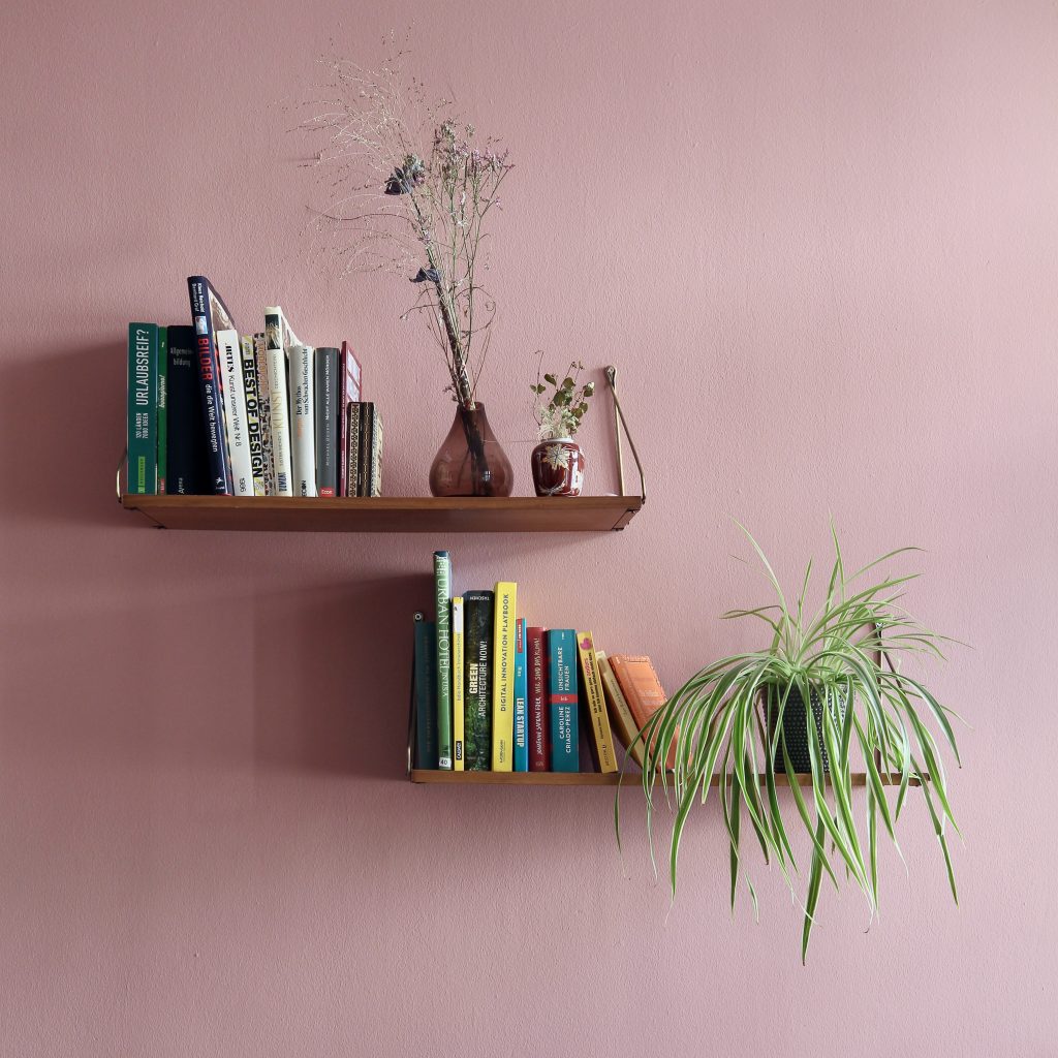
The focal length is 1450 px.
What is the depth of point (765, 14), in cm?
231.2
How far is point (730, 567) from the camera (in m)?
2.21
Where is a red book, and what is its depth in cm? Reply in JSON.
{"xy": [345, 400], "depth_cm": 204.7}
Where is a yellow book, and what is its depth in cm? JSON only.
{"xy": [502, 678], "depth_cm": 201.7}
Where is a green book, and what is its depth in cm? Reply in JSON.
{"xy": [444, 655], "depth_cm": 200.2}
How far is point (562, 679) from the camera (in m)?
2.05
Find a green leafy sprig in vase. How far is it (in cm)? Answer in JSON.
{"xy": [560, 432], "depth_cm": 210.2}
